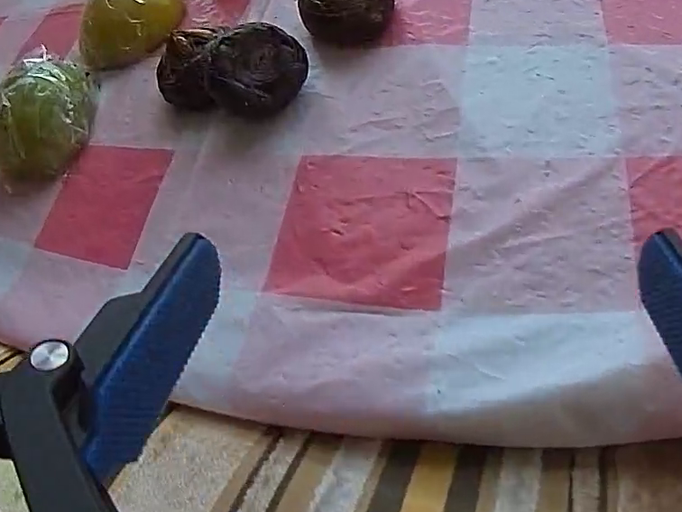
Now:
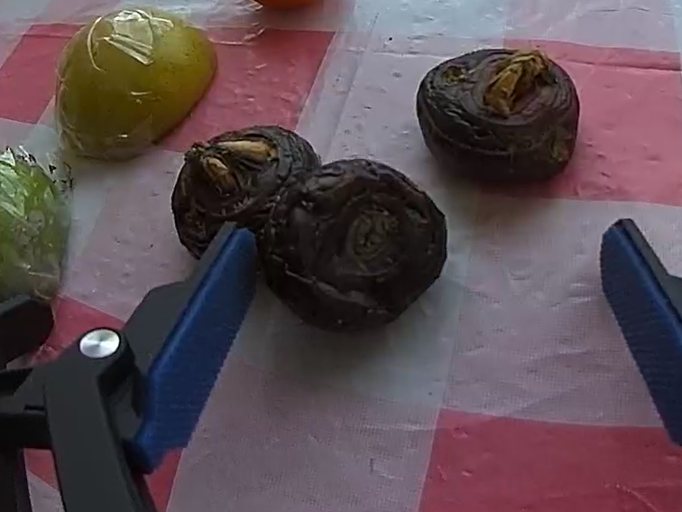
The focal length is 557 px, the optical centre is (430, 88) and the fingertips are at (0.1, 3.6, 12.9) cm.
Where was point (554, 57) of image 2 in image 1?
out of view
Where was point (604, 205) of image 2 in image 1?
[407, 47]
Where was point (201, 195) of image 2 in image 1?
[173, 60]
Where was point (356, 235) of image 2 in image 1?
[255, 58]
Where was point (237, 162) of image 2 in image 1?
[194, 39]
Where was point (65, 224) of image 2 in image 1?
[93, 103]
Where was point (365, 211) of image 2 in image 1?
[259, 45]
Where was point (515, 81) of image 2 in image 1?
out of view
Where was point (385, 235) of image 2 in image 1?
[270, 58]
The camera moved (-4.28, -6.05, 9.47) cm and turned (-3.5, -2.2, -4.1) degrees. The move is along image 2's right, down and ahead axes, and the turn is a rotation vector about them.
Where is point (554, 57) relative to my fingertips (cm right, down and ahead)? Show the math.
Match in image 1: out of view, so can't triangulate
Depth ~ 16.9 cm
Right of the camera = (x - centre x) * depth / focal length = (554 - 430) * 16.9 / 557 = 3.8 cm
Down from the camera = (y - centre y) * depth / focal length = (57 - 88) * 16.9 / 557 = -0.9 cm
Offset = (right, down, depth) - fingertips = (3.8, -0.9, 16.9) - (0.1, 3.6, 12.9) = (3.7, -4.5, 4.0) cm
If I closed now, would that point be between the fingertips? no
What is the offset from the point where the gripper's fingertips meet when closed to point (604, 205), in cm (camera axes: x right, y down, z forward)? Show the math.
Match in image 1: (407, 47)
Lens distortion: small
With the camera's turn undone = (407, 47) rotated by (3.5, 2.2, 4.1) degrees = (433, 12)
Disparity in y = 12 - 205 = -193 px
Pixels from centre = 12 - 88 = -76 px
Depth = (focal length * move down - pixels from centre * move ahead) / disparity = (557 * (-6.05) - (-76) * 9.47) / (-193) = (-3369.85 - (-719.72)) / (-193) = -2650.13 / (-193) = 13.7 cm
Right of the camera ~ 4.5 cm
Down from the camera ~ 3.0 cm
Offset = (right, down, depth) - fingertips = (4.5, 3.0, 13.7) - (0.1, 3.6, 12.9) = (4.4, -0.6, 0.8) cm
If I closed now, would that point be between the fingertips? maybe
